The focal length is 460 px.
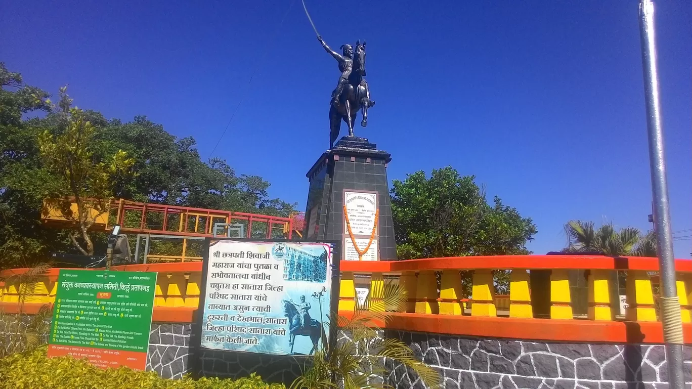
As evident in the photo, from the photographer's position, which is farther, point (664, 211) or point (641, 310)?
point (641, 310)

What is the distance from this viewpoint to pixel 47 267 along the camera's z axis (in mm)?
7457

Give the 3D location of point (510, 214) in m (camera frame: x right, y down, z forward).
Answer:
(10.04, 1.20, 27.81)

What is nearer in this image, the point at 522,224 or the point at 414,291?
the point at 414,291

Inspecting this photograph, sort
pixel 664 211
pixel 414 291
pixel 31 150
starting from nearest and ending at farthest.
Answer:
pixel 664 211 → pixel 414 291 → pixel 31 150

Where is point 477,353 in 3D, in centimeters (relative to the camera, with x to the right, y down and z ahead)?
(136, 164, 471)

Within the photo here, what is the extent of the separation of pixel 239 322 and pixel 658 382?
424cm

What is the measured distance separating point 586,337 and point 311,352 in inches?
108

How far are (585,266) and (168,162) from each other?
81.3ft

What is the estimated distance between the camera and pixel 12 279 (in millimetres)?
7707

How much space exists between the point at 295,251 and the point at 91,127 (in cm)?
843

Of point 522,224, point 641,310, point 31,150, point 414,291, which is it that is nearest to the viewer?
point 641,310

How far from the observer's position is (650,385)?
14.1ft

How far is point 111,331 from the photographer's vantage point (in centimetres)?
579

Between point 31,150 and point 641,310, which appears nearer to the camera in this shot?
point 641,310

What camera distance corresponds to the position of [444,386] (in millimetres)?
4895

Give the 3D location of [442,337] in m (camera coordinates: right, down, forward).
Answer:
(1.06, 1.57, 5.00)

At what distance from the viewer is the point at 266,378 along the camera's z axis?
5586 millimetres

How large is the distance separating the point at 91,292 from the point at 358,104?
7.15 meters

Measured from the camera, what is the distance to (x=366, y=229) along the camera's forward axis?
9469mm

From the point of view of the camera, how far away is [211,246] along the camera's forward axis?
17.7 ft

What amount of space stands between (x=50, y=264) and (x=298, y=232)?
661 cm

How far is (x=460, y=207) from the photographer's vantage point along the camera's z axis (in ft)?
74.9
